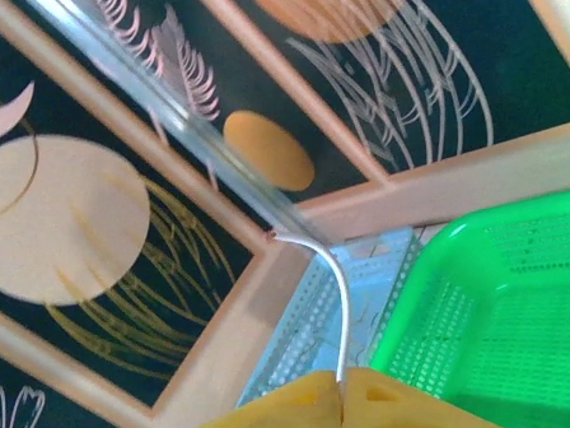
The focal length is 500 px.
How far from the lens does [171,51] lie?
0.779 meters

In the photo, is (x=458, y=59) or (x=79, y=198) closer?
(x=458, y=59)

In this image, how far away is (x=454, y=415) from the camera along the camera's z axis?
0.229 feet

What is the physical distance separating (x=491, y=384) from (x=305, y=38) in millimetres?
447

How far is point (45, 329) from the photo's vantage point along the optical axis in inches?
29.24

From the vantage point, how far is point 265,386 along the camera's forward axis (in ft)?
2.245

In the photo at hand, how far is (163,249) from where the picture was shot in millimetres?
851

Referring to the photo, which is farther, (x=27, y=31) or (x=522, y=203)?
(x=27, y=31)

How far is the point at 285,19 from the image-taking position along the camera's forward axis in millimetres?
610

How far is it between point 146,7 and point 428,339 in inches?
23.09

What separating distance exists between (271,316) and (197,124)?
0.368 metres

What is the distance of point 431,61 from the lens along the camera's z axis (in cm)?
54.4

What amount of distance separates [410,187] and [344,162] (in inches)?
4.29

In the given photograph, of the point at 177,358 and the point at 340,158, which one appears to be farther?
the point at 177,358

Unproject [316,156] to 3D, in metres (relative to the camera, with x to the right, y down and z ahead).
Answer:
(0.050, -0.091, 0.794)

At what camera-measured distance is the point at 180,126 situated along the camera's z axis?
0.878m

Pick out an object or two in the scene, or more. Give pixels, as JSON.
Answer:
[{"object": "thin white cable", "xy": [345, 311]}]

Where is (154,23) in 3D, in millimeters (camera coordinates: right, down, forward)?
(-188, -277, 747)
